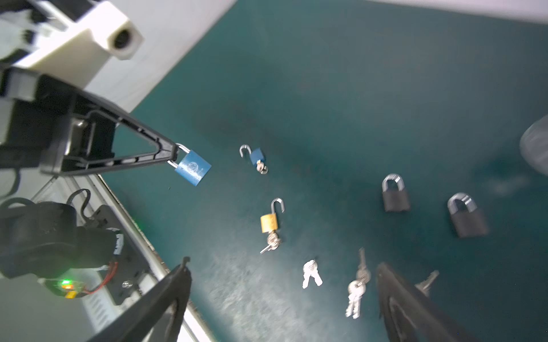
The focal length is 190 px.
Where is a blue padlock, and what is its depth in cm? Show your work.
Position in the image: (193, 168)
Edge pixels: (179, 174), (195, 153)
Apparent size = sqrt((195 - 179)^2 + (174 - 153)^2) = 26 px
Physical size ≈ 2.4 cm
Distance from the camera = focal length * physical size / apparent size = 190 * 2.4 / 26 = 17.5 cm
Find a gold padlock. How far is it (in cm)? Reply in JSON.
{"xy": [269, 220], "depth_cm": 31.2}
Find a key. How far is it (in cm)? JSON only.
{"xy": [356, 286], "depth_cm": 25.7}
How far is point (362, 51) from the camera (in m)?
0.42
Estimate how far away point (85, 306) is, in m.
0.34
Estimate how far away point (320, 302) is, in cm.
26.2
